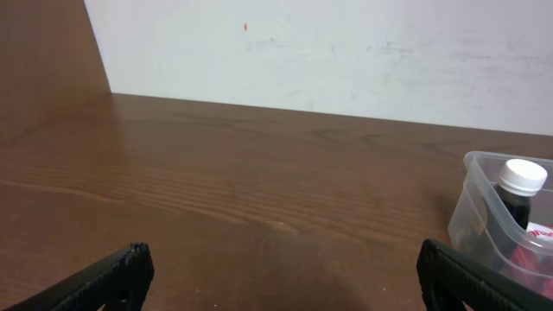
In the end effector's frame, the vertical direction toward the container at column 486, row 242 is down.
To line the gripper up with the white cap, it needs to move 21.1 cm right.
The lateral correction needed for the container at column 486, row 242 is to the right.
